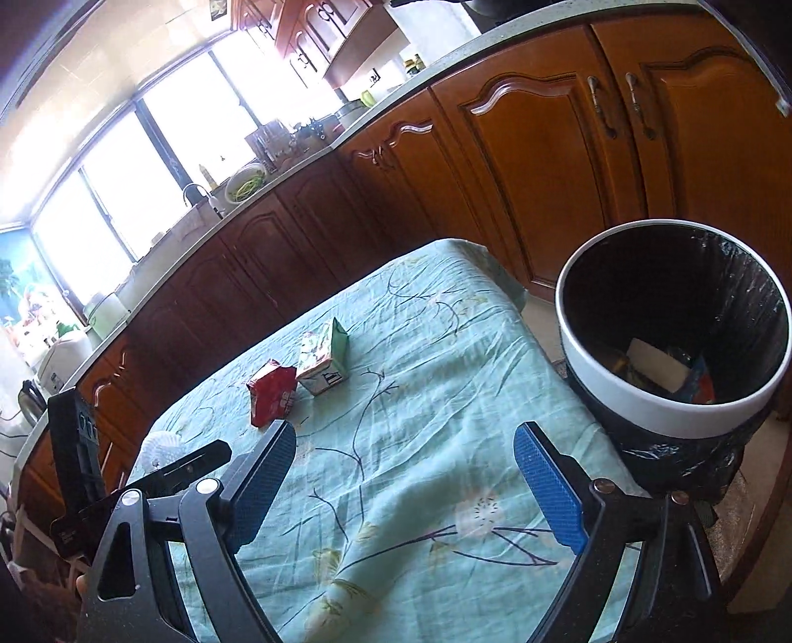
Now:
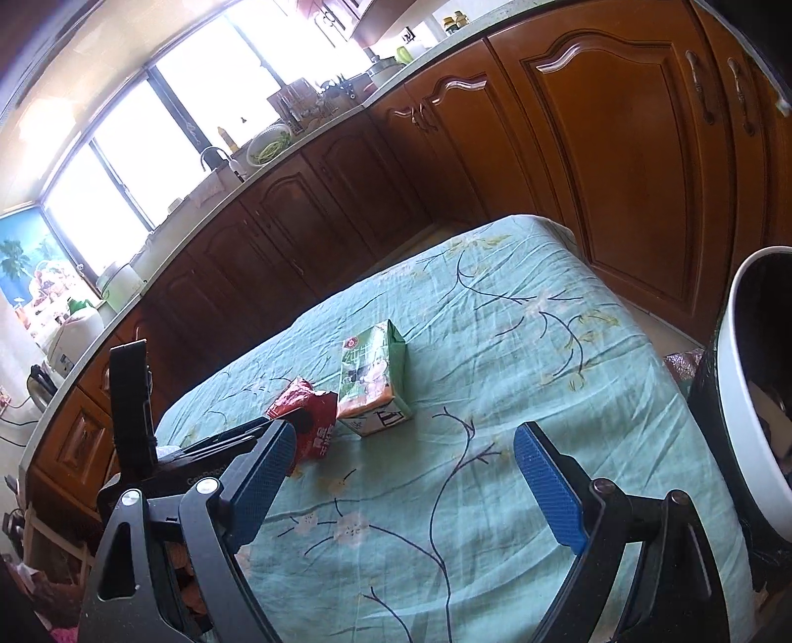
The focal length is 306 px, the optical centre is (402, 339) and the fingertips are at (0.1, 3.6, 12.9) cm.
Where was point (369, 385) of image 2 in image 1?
[318, 357]
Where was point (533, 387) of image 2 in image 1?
[423, 346]
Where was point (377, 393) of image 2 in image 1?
[323, 359]
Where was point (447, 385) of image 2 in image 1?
[371, 355]
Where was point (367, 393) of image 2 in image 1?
[316, 362]
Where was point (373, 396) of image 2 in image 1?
[320, 362]
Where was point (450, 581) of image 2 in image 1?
[364, 472]
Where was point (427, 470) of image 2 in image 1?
[353, 405]
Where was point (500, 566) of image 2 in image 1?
[396, 455]
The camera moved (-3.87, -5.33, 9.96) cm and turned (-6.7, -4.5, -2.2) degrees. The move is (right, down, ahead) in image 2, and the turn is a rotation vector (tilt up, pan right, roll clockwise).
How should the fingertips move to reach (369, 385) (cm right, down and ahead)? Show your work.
In image 1: (318, 357)
Lens distortion: small
With the camera's turn undone = (318, 357) rotated by (6.7, 4.5, 2.2) degrees = (343, 318)
Shift in y = 318 - 385 = -67 px
Pixels from centre = 318 - 339 = -21 px
Depth = (focal length * move down - pixels from centre * move ahead) / shift = (306 * (-5.33) - (-21) * 9.96) / (-67) = (-1630.98 - (-209.16)) / (-67) = -1421.82 / (-67) = 21.2 cm
Right of the camera = (x - centre x) * depth / focal length = (369 - 402) * 21.2 / 306 = -2.3 cm
Down from the camera = (y - centre y) * depth / focal length = (385 - 339) * 21.2 / 306 = 3.2 cm
Offset = (right, down, depth) - fingertips = (-2.3, 3.2, 21.2) - (0.1, 3.6, 12.9) = (-2.4, -0.4, 8.3) cm
Would closing now pinch that exact spot? no
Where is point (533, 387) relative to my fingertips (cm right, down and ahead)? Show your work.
In image 1: (423, 346)
Lens distortion: too large to triangulate
Estimated depth: about 17.3 cm
Right of the camera: about 8.0 cm
Down from the camera: about 2.9 cm
Offset = (right, down, depth) - fingertips = (8.0, 2.9, 17.3) - (0.1, 3.6, 12.9) = (7.9, -0.7, 4.4) cm
Would closing now pinch that exact spot? no
